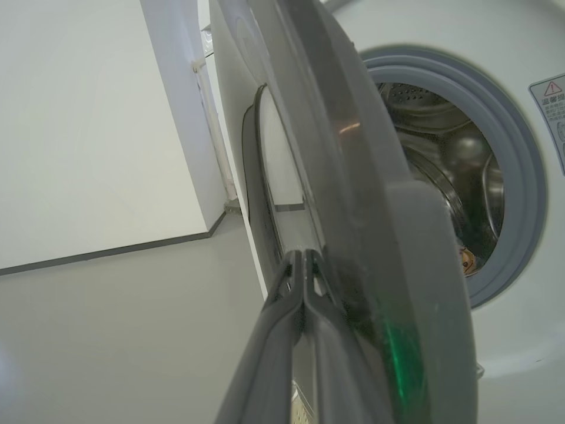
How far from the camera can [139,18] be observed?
1.315 metres

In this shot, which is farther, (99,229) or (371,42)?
(99,229)

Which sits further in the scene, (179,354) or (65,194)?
(65,194)

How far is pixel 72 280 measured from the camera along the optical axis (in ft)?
4.739

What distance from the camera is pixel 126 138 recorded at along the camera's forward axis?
1.472 m

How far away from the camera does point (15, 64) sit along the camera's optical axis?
4.302 ft

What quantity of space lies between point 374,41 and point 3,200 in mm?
1975

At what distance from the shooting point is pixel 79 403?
69.7 cm

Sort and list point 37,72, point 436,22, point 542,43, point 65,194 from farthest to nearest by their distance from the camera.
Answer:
1. point 65,194
2. point 37,72
3. point 436,22
4. point 542,43

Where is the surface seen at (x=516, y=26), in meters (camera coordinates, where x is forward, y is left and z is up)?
(0.196, -0.172, 0.136)

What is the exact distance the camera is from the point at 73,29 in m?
1.294

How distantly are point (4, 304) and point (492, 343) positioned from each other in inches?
71.54

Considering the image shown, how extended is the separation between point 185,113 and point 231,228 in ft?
2.273

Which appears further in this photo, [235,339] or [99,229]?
[99,229]

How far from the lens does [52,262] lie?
5.453ft

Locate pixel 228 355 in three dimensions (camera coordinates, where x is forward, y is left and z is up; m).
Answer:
(0.762, 0.142, -0.380)

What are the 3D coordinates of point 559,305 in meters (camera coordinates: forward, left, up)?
(0.237, -0.246, -0.083)

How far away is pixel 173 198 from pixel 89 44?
81.0cm

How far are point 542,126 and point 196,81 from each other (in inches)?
71.54

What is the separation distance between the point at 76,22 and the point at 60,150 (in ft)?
1.975

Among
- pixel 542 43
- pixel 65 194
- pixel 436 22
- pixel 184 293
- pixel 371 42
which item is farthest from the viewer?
pixel 65 194

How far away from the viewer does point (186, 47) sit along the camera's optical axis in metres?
1.640

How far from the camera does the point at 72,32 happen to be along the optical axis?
4.254 ft
